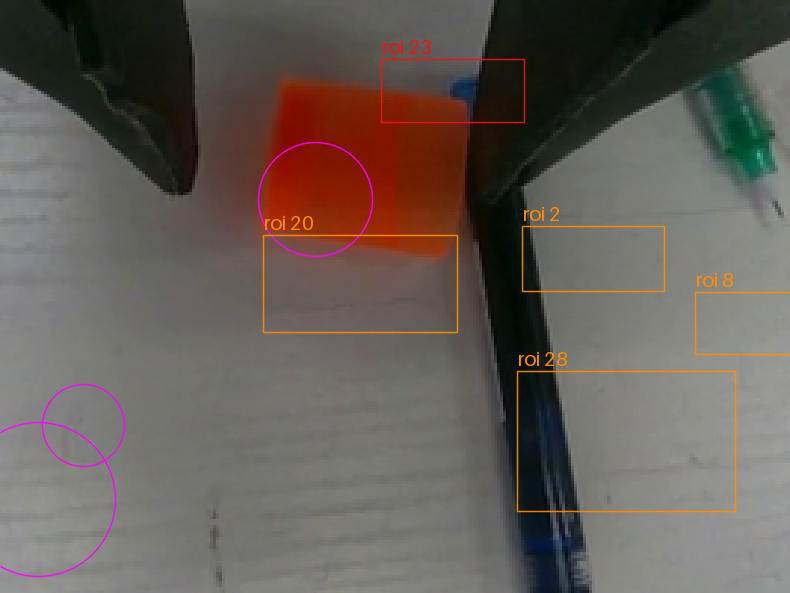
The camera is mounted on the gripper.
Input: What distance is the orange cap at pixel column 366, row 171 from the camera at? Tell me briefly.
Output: Around 14.9 centimeters.
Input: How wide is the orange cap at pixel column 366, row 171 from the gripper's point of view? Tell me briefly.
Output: About 3.2 centimeters, judging by the image.
